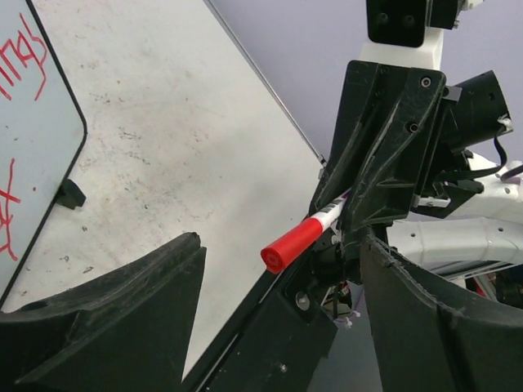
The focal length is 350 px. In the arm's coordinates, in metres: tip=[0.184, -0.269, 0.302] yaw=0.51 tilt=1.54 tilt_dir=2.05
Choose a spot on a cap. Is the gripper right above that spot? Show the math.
Cap: pixel (297, 243)
Spot straight below the gripper: (279, 240)
Error right in the image ≈ 0.009 m
Error up in the image ≈ 0.001 m
Image right, in the arm's axes = (cos(yaw), sin(yaw)) = (cos(0.51), sin(0.51)) = (0.873, 0.488)
Image up, in the arm's axes = (-sin(yaw), cos(yaw)) = (-0.488, 0.873)
Move = error right · image right + error up · image up = 0.009 · (0.873, 0.488) + 0.001 · (-0.488, 0.873) = (0.007, 0.005) m
Target = tip + move = (0.184, -0.269) + (0.007, 0.005) = (0.191, -0.264) m
Length of the move = √(0.007² + 0.005²) = 0.009 m
Lined up (within 0.02 m)? 0.009 < 0.02, so yes
